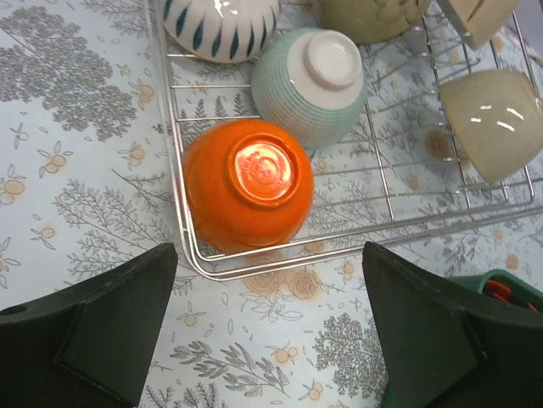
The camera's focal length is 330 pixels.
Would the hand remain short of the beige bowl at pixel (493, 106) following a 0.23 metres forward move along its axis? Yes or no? no
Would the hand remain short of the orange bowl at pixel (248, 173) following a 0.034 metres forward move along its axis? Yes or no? yes
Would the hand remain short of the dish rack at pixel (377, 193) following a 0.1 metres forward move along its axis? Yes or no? yes
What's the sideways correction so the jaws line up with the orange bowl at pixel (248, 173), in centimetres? My estimate is 1.5 centimetres to the left.
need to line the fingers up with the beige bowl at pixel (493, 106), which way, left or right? Right, that's it.
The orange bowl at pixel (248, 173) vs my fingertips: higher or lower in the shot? The orange bowl at pixel (248, 173) is higher in the shot.
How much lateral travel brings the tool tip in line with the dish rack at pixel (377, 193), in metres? It's 0.116 metres to the right.
